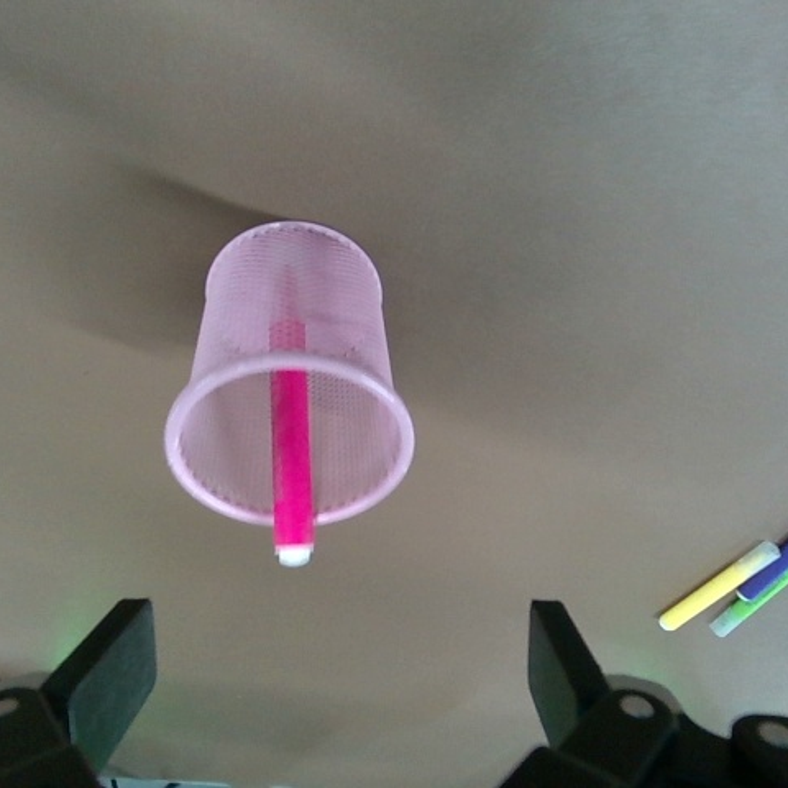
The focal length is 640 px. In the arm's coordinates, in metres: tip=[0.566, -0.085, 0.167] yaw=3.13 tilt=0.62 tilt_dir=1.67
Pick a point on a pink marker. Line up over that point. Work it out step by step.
Pink marker: pixel (291, 445)
Where the gripper would land: (325, 287)
Error right in the picture ≈ -0.016 m
Error up in the picture ≈ -0.011 m
Picture right, in the arm's axes = (cos(yaw), sin(yaw)) = (cos(3.13), sin(3.13)) = (-1.000, 0.012)
Picture up, in the arm's axes = (-sin(yaw), cos(yaw)) = (-0.012, -1.000)
Move = error right * picture right + error up * picture up = -0.016 * (-1.000, 0.012) + (-0.011) * (-0.012, -1.000) = (0.016, 0.011) m
Target = tip + move = (0.566, -0.085) + (0.016, 0.011) = (0.582, -0.074) m
Distance to move = sqrt(0.016^2 + 0.011^2) = 0.019 m
Lined up before the move (within 0.02 m)? 0.019 < 0.02, so yes
